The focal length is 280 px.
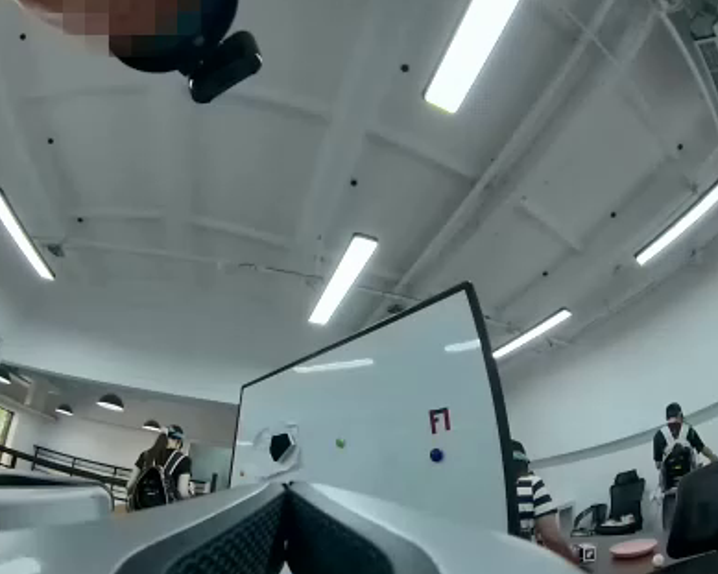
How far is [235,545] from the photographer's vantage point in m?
0.054

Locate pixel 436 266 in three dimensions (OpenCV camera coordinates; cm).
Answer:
(86.7, -23.6, 322.9)

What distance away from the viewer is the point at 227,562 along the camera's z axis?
0.162 feet

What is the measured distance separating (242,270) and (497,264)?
312.0 cm

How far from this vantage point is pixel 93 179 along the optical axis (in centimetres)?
213.6

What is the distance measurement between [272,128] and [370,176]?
3.106 feet

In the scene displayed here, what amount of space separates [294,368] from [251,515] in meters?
1.068

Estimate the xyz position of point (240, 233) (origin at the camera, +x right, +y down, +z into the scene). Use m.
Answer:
(-1.322, -0.657, 3.043)

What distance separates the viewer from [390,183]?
2659 millimetres

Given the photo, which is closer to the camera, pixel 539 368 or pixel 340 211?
pixel 340 211

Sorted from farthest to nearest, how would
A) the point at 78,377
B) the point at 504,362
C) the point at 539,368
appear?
the point at 504,362 → the point at 539,368 → the point at 78,377

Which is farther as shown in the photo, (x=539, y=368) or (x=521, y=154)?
(x=539, y=368)

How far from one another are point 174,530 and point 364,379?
802 mm

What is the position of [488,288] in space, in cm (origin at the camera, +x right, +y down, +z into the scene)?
(164.4, -1.3, 358.6)

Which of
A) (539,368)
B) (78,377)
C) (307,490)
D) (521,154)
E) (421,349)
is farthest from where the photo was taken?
(539,368)

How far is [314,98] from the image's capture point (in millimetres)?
2057

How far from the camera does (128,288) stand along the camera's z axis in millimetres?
3395

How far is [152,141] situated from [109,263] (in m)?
2.085

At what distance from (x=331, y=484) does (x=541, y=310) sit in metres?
4.003

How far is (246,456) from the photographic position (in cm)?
100.9

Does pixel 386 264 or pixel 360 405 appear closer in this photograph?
pixel 360 405

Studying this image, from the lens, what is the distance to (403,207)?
287.2 cm

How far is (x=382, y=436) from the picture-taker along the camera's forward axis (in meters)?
0.678
